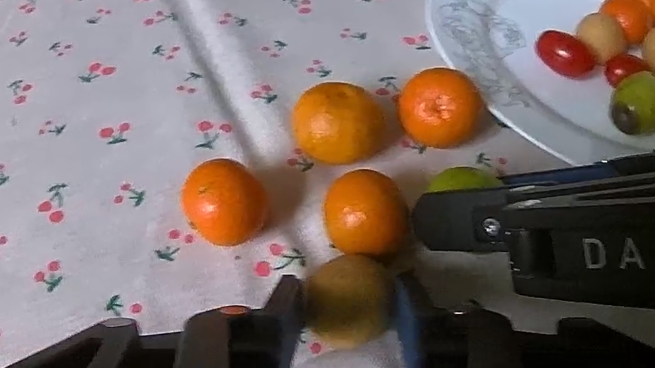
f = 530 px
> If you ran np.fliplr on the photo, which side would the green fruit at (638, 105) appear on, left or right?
left
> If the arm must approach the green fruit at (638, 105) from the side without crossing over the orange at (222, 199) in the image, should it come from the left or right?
right
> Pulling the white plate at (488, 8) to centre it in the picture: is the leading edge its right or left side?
left
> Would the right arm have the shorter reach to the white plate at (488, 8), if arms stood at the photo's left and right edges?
yes
